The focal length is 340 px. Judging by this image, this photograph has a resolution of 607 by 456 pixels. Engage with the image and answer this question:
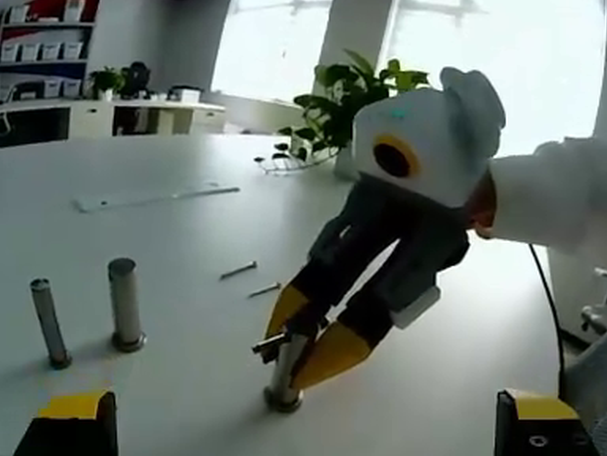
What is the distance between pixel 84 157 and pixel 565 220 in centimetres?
83.9

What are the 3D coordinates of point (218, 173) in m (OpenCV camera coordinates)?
(-0.178, -0.117, 0.690)

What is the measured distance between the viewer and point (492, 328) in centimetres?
33.4

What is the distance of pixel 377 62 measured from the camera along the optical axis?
2554 millimetres

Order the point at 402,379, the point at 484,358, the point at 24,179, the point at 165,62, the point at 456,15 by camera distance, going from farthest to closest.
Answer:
1. the point at 165,62
2. the point at 456,15
3. the point at 24,179
4. the point at 484,358
5. the point at 402,379

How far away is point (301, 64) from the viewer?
125.17 inches

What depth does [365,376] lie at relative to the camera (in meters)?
0.234

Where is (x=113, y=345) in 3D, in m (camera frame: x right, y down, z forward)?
(-0.136, 0.082, 0.201)

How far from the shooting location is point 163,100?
3162 mm

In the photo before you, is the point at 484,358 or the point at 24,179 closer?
the point at 484,358

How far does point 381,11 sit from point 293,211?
8.947ft

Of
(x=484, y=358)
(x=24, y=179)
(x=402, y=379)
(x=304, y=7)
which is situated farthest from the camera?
(x=304, y=7)

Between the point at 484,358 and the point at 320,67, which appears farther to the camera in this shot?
the point at 320,67

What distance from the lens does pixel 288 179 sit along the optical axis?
0.756 metres

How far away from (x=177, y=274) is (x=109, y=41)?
540.3 centimetres

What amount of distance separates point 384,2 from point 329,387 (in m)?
3.084

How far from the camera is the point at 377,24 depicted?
2.478 meters

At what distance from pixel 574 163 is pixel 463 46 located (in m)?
2.608

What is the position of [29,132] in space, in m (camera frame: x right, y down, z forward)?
(-2.902, -1.085, 2.576)

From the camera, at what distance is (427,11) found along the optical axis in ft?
7.330

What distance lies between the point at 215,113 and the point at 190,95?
2.054 feet

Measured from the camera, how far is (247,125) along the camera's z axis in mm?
3687

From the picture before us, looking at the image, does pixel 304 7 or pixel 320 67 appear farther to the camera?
pixel 304 7
